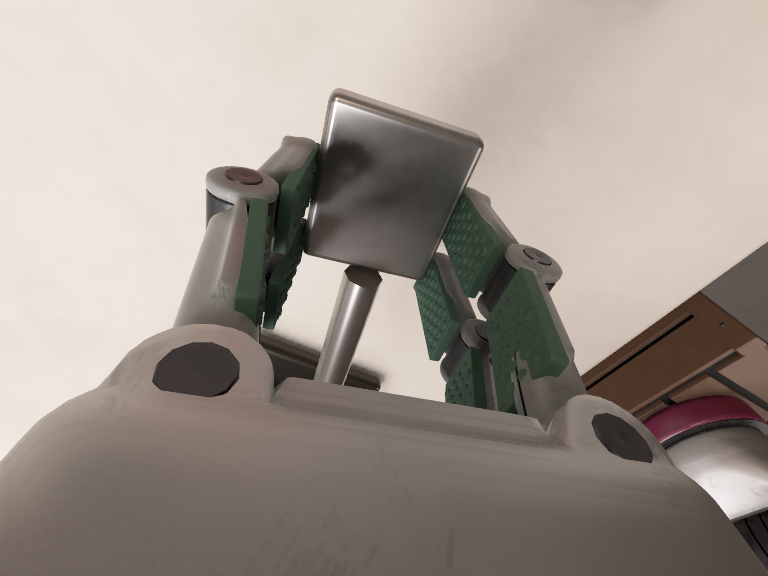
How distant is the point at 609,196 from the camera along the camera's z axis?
333mm

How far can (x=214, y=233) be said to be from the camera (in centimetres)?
6.8

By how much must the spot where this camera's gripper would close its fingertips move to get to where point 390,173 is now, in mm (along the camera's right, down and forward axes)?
(6, -22, -12)

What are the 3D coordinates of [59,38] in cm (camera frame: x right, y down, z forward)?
(-23.2, -17.8, 24.6)

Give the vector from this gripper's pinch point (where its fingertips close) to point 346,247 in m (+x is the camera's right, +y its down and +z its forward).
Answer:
(-0.011, 0.000, 0.006)

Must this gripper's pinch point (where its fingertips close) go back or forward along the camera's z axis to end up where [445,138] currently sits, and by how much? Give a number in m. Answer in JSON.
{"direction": "back", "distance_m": 0.019}

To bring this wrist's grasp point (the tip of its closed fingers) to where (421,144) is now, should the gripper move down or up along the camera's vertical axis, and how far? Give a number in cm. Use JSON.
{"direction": "up", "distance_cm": 3.0}

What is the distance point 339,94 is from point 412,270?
0.224ft

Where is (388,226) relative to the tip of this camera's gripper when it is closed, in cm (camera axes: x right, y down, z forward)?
(0.5, -0.7, 0.0)

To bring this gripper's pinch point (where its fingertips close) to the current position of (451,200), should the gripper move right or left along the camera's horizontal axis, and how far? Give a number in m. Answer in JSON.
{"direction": "right", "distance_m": 0.028}

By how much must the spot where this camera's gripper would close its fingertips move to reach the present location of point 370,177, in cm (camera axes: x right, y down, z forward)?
(-0.1, -2.1, -1.1)

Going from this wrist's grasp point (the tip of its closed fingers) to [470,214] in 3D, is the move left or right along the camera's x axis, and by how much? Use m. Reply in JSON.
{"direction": "right", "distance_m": 0.033}

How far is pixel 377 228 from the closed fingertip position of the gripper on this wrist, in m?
0.006

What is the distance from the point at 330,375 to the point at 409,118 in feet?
0.385

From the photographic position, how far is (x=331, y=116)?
0.105 metres

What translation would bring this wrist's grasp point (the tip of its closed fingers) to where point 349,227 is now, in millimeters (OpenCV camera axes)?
(-9, -6, 0)

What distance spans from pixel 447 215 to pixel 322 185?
46 millimetres

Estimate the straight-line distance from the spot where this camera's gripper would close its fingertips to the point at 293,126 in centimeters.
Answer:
20.9

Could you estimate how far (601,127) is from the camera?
29.6cm

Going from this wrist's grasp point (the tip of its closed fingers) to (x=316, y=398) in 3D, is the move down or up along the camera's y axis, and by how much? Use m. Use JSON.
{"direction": "down", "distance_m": 0.030}
